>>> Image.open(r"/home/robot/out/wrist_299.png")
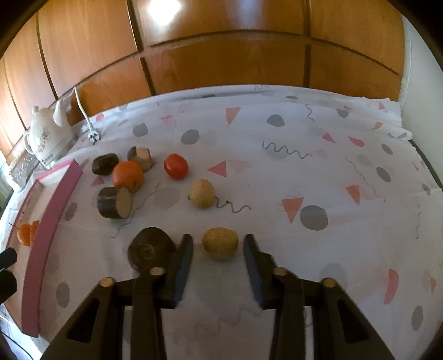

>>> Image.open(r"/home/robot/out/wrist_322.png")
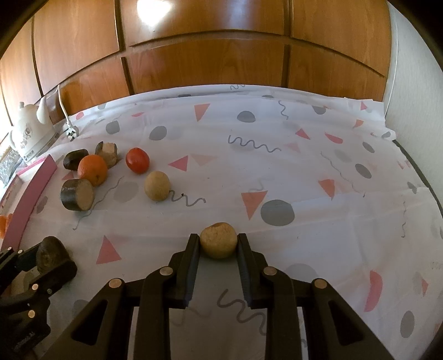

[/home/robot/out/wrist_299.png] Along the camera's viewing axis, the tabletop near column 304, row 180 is 17 cm out.
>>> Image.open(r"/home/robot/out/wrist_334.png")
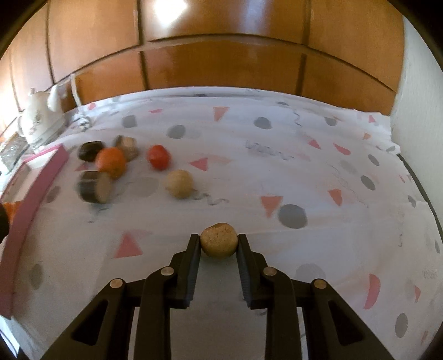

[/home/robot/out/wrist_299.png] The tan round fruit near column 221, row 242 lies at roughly 12 cm from the camera.
